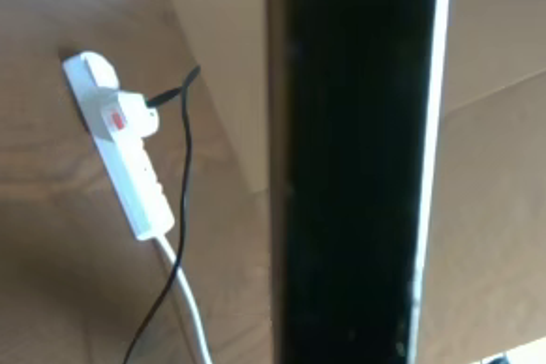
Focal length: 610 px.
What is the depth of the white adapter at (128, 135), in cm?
64.8
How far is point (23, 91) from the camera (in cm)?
55.4
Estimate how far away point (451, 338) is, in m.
1.019
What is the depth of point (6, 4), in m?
0.578
